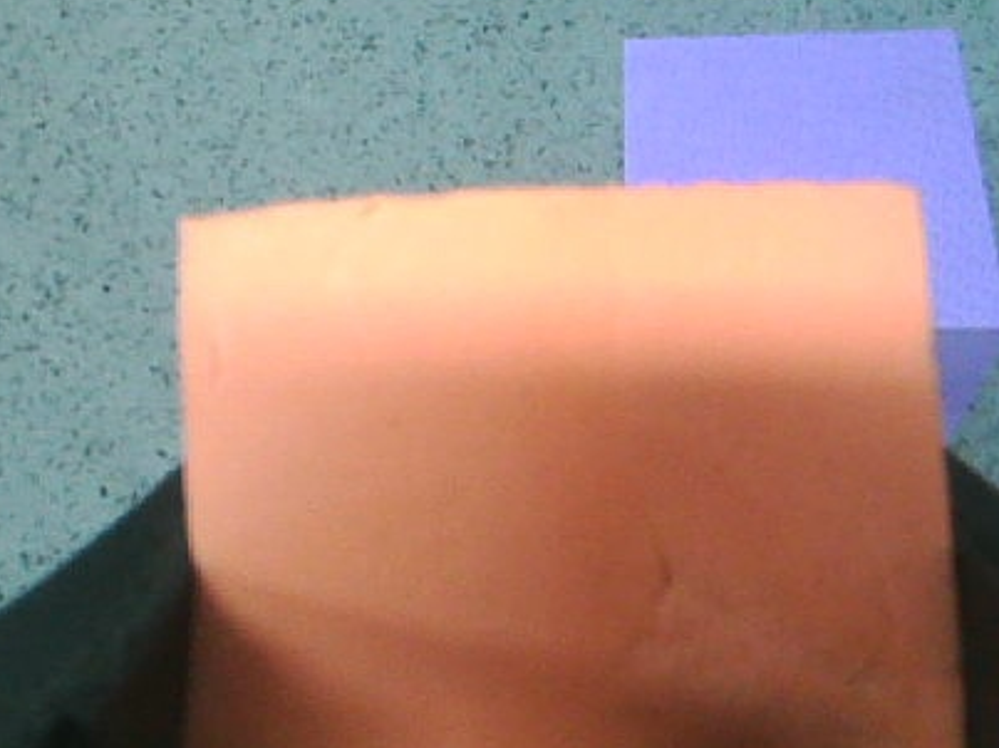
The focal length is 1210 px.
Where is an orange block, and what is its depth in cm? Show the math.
Location: (568, 474)
Edge pixels: (189, 527), (948, 527)
Span in the image = 948 - 189 = 759 px
True span ≈ 5.5 cm
Depth = focal length * true span / span in the image = 1210 * 5.5 / 759 = 8.8 cm
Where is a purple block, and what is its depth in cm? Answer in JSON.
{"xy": [782, 105], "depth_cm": 21.6}
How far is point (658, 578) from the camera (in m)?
0.087
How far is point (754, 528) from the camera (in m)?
0.088
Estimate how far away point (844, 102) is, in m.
0.216
